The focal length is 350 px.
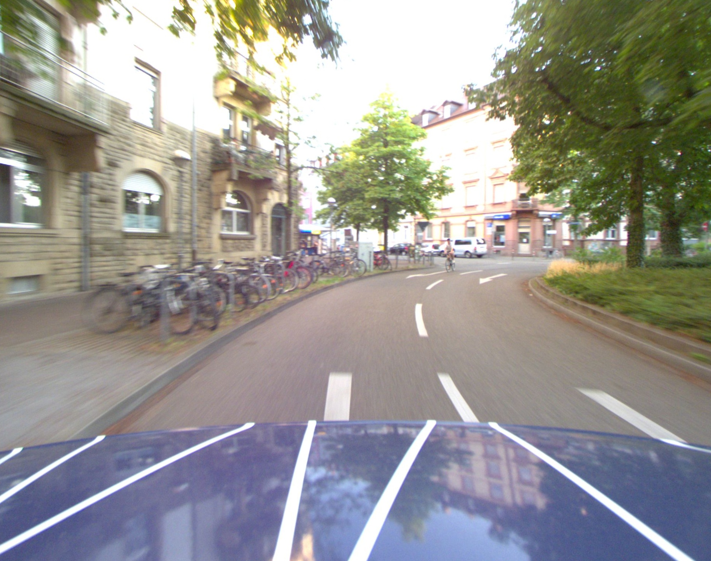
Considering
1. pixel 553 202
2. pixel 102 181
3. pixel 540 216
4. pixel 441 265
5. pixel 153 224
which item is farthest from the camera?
pixel 540 216

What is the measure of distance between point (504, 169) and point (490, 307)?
31.5 m

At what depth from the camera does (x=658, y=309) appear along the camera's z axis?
622 cm

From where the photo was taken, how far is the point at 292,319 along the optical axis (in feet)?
25.4

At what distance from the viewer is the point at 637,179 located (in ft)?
42.0

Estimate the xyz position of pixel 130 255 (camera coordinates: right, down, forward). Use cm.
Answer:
(-688, -74, 994)

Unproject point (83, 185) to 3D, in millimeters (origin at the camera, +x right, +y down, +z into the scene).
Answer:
(-7325, -2508, 8411)

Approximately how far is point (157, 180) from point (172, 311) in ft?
26.0

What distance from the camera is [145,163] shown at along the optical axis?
10.3 metres

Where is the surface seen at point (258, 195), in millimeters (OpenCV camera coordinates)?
(-4671, -4040, 15971)

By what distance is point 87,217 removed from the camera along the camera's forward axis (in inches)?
338

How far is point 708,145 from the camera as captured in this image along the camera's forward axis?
355 inches

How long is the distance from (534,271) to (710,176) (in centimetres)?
844

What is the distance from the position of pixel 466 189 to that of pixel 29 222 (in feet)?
129

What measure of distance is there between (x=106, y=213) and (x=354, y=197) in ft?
53.1

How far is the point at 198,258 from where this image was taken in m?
13.1

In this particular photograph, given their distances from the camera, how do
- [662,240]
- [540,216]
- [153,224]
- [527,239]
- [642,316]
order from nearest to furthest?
1. [642,316]
2. [153,224]
3. [662,240]
4. [540,216]
5. [527,239]

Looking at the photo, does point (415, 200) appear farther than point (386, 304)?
Yes

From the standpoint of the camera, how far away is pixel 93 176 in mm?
8154

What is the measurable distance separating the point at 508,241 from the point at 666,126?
97.6 ft

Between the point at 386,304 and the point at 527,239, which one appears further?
the point at 527,239

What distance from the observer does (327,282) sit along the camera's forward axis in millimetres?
12835
